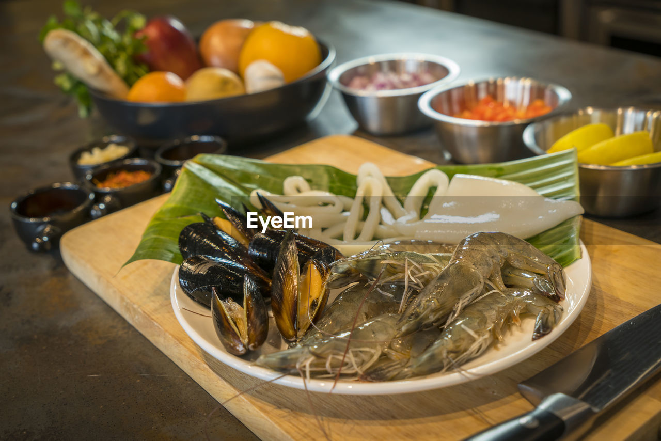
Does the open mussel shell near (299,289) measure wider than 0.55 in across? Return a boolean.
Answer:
True
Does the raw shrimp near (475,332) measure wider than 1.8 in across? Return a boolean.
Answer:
False
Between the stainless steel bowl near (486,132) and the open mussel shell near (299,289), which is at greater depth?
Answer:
The stainless steel bowl.
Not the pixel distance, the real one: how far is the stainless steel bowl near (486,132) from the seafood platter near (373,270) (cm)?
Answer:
26.0 cm.
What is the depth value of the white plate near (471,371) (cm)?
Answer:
49.5 cm.
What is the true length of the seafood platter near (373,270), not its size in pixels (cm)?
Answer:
29.4 cm.
